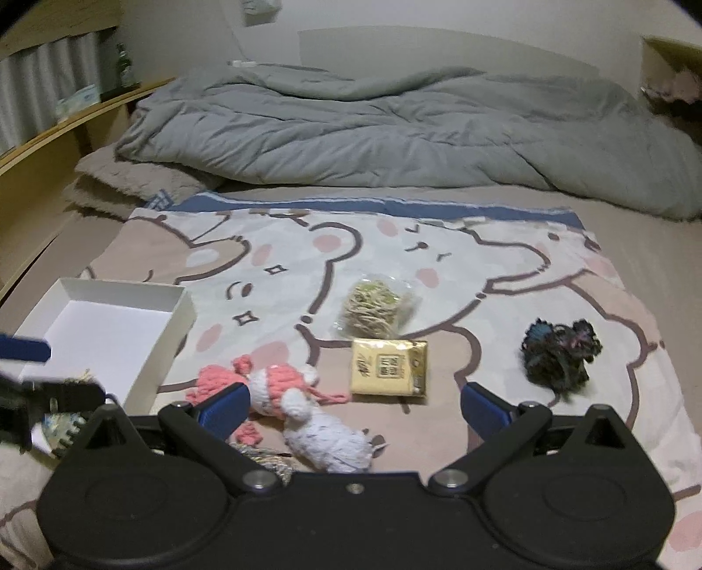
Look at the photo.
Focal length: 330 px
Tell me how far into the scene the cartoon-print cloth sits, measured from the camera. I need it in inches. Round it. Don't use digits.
Eighteen inches
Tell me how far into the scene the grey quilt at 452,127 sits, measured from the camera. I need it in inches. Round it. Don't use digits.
Twenty-seven inches
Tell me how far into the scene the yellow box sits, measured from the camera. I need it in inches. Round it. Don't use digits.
Twelve inches
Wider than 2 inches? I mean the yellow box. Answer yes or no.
Yes
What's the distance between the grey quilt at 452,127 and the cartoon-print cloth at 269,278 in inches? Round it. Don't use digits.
Twenty-two inches
